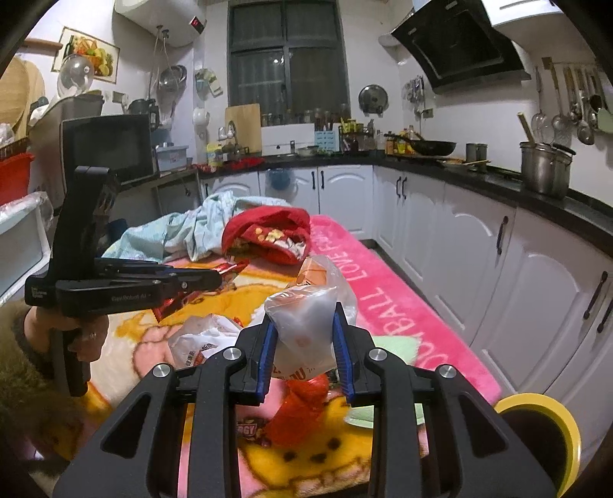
Give a pixel on a crumpled white wrapper, and its distance along the optical axis in millimetres. [199, 341], 161 mm
At which pixel can you see a red cloth, and how far away, in millimetres? [268, 234], 493 mm
For the log: distance between the spot at pixel [302, 285] and the red bag located at [303, 410]? I need it in millimetres. 139 mm.
In three-dimensional space, how far apart are the spot at pixel [284, 123] and the spot at pixel [373, 330]? I need it in millimetres. 2106 mm.
From where this photo was taken, how far away is the spot at pixel [302, 249]? I need it in millimetres. 494 mm.
